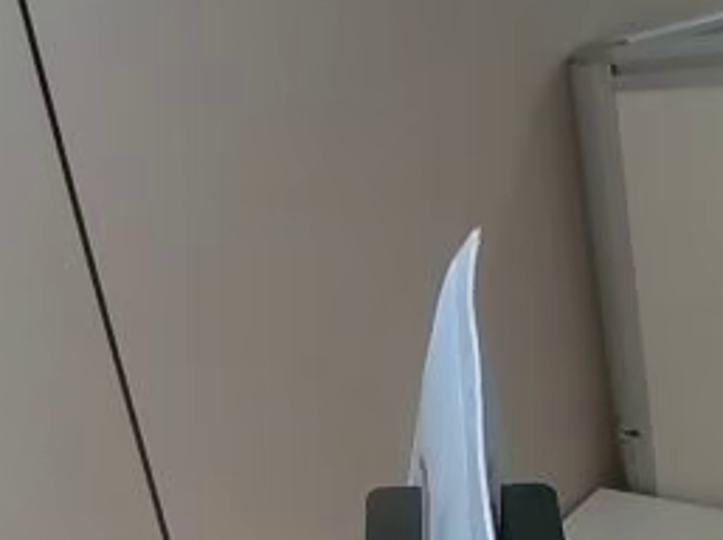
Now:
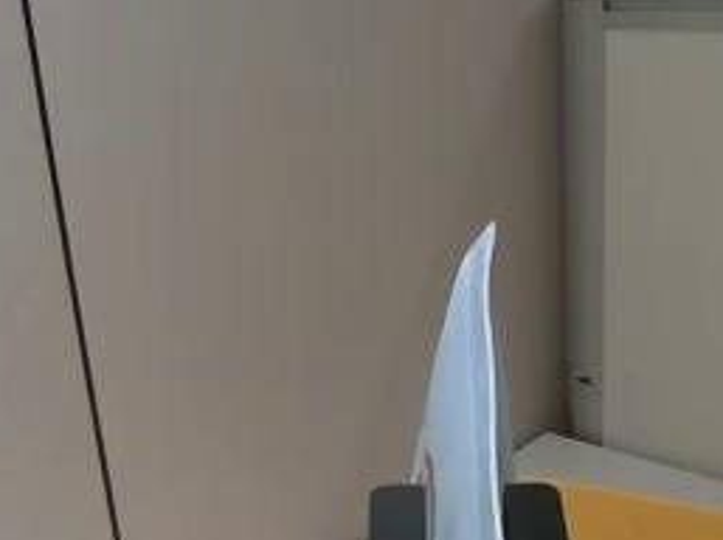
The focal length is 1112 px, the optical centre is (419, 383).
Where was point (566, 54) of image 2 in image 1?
[578, 118]
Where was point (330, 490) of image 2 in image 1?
out of view
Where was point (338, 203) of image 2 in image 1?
[375, 298]
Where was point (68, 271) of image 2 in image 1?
[125, 406]
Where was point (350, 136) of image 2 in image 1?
[379, 232]
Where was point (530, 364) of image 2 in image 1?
[575, 420]
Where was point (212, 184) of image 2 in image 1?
[252, 301]
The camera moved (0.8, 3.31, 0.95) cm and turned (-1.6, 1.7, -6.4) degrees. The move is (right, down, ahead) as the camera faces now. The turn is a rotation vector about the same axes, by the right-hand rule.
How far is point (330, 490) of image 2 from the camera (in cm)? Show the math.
In image 1: out of view, so can't triangulate
Depth ≈ 73.0 cm
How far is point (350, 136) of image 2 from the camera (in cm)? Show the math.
In image 1: (379, 232)
Lens distortion: small
Corrected for the turn = (379, 232) rotated by (1.6, -1.7, 6.4) degrees = (365, 195)
Parallax in y = 195 - 136 = 59 px
Pixels from centre = 195 - 383 = -188 px
Depth = (focal length · move down - pixels from centre · move ahead) / parallax = (1112 · 3.31 - (-188) · 0.95) / 59 = (3680.72 - (-178.6)) / 59 = 3859.32 / 59 = 65.4 cm
